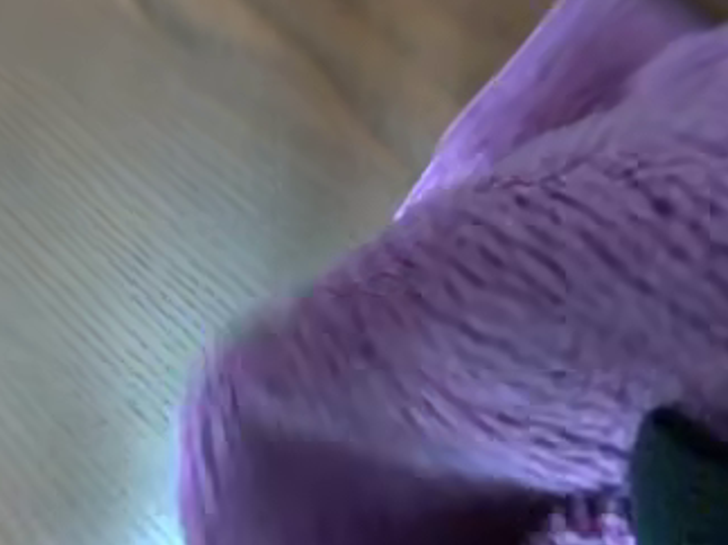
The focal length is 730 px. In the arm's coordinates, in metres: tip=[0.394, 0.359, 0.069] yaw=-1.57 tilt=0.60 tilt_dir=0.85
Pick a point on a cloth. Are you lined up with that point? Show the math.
Cloth: pixel (690, 235)
Spot straight below the gripper: (334, 413)
Gap right in the image ≈ 0.048 m
Gap up in the image ≈ 0.030 m
Image right, in the arm's axes = (cos(yaw), sin(yaw)) = (cos(-1.57), sin(-1.57)) = (0.001, -1.000)
Image up, in the arm's axes = (-sin(yaw), cos(yaw)) = (1.000, 0.001)
Move = gap right × image right + gap up × image up = 0.048 × (0.001, -1.000) + 0.030 × (1.000, 0.001) = (0.030, -0.048) m
Goal = tip + move = (0.394, 0.359) + (0.030, -0.048) = (0.424, 0.311) m
Length of the move = √(0.030² + (-0.048)²) = 0.057 m
Lined up (within 0.02 m)? 0.057 ≥ 0.02, so no
